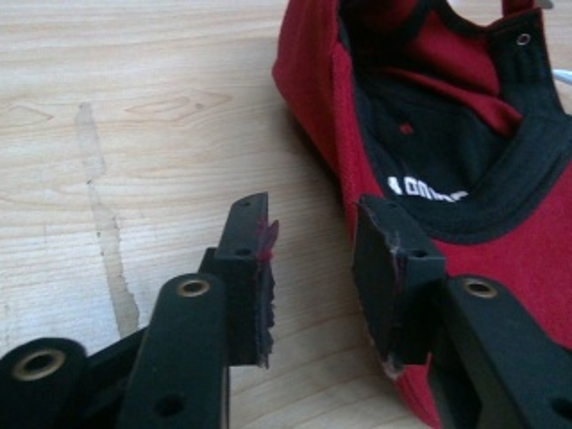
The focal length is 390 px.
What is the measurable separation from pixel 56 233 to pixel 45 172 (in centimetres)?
3.6

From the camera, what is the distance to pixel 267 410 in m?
0.141

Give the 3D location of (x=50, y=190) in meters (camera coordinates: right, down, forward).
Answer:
(-0.109, -0.011, 0.177)

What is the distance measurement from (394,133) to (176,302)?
0.203m

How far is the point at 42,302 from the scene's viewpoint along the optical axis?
14.7 centimetres

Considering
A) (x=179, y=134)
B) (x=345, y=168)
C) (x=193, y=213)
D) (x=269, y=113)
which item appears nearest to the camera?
(x=345, y=168)

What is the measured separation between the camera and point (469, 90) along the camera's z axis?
252 mm

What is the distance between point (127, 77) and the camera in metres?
0.231

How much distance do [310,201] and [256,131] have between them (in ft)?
0.182

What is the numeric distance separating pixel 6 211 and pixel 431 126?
0.234 meters

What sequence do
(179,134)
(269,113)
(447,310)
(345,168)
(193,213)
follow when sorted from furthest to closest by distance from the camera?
1. (269,113)
2. (179,134)
3. (193,213)
4. (345,168)
5. (447,310)

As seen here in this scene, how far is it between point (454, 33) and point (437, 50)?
15 mm

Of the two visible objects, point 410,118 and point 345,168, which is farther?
point 410,118

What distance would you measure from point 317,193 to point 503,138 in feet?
0.434

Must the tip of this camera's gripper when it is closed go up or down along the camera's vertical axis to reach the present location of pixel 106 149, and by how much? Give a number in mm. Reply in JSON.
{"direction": "up", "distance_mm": 36}

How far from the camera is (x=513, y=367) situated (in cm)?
5.4

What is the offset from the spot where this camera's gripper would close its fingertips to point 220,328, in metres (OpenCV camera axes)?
(-0.018, 0.016, -0.049)

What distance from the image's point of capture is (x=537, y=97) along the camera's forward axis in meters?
0.248

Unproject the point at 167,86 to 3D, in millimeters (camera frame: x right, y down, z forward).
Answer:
(-72, -77, 233)

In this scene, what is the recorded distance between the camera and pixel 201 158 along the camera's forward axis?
0.205 m

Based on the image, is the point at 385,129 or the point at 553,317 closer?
the point at 553,317

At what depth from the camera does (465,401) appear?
67 millimetres

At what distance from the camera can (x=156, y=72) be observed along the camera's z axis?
0.239 metres

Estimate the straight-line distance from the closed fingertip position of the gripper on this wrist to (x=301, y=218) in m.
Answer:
0.083

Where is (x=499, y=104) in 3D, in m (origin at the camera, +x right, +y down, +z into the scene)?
(0.136, -0.070, 0.248)

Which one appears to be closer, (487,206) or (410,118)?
(487,206)

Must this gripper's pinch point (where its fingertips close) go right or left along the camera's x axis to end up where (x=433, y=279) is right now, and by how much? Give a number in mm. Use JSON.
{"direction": "right", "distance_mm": 22}
